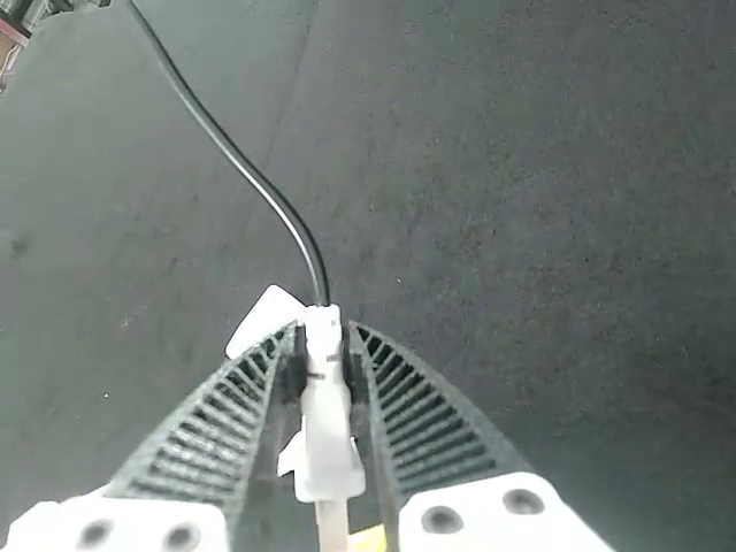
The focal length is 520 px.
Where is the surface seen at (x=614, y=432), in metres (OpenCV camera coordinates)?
(0.110, 0.071, 0.228)

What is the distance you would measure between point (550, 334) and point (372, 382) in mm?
170

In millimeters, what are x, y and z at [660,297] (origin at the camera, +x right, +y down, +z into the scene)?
(137, 13, 240)

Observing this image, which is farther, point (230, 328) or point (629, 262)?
point (230, 328)

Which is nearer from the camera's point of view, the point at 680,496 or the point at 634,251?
the point at 680,496

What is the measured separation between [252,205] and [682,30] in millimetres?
283

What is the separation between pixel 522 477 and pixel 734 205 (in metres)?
0.23

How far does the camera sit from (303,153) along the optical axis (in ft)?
1.23

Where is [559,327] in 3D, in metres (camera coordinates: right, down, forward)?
(0.096, 0.029, 0.254)

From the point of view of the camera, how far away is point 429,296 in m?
0.29

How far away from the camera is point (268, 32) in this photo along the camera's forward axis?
0.45m

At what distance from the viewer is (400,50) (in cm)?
37.0

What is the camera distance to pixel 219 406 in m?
0.10

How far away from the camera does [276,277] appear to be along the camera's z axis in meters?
0.34

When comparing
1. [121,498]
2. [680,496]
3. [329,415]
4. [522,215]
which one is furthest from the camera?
[522,215]

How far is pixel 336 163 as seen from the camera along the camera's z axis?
35.7cm

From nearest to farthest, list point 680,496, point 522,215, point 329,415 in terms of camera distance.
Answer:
point 329,415 → point 680,496 → point 522,215

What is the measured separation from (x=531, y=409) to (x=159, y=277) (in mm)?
278

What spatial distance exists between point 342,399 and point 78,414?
1.052 ft

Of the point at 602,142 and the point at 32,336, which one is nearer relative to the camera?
the point at 602,142

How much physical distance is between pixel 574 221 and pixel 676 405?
9.8 centimetres

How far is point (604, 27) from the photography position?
1.004 ft

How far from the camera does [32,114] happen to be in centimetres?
57.6
